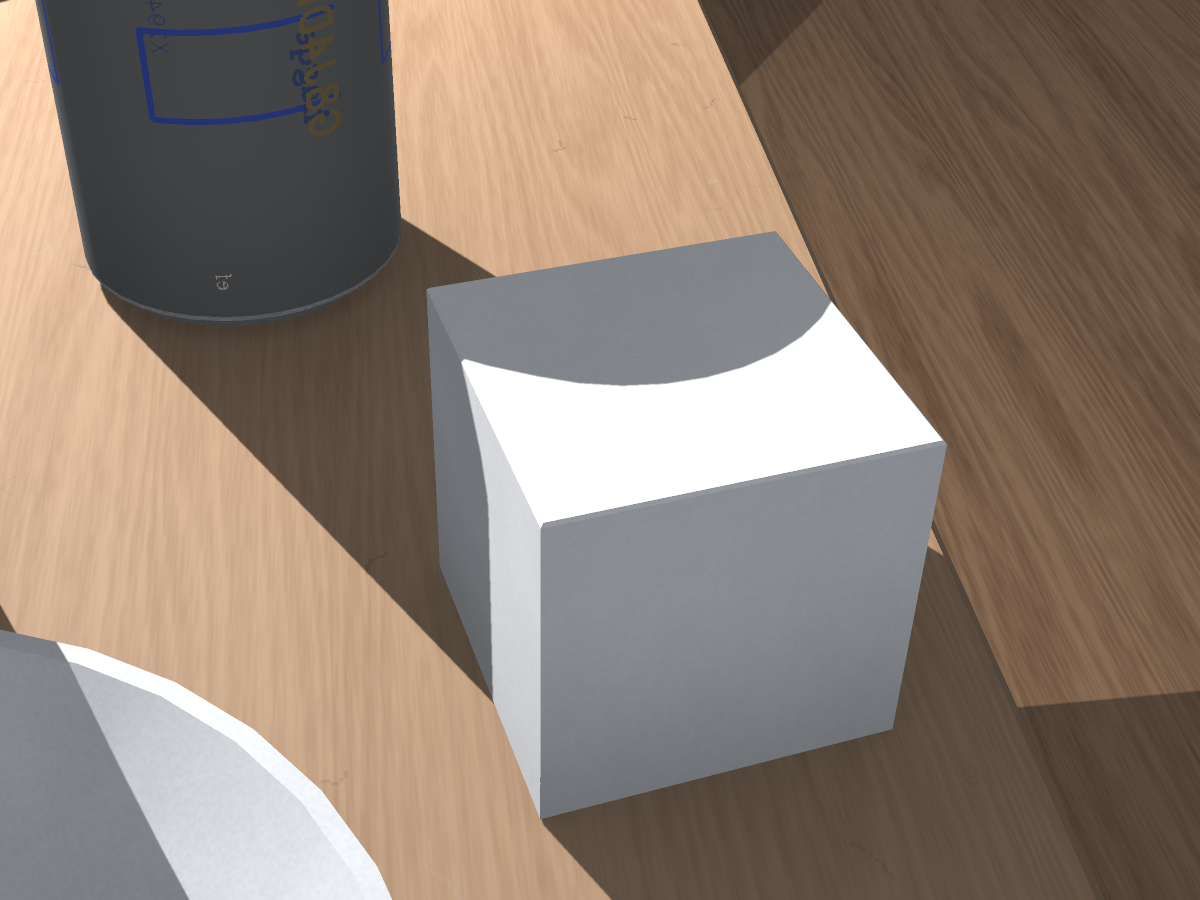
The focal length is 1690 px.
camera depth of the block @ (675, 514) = 215 millimetres
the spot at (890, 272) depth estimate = 2126 millimetres
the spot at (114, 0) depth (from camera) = 294 millimetres
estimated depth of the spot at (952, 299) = 2081 millimetres
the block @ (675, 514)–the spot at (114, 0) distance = 150 millimetres
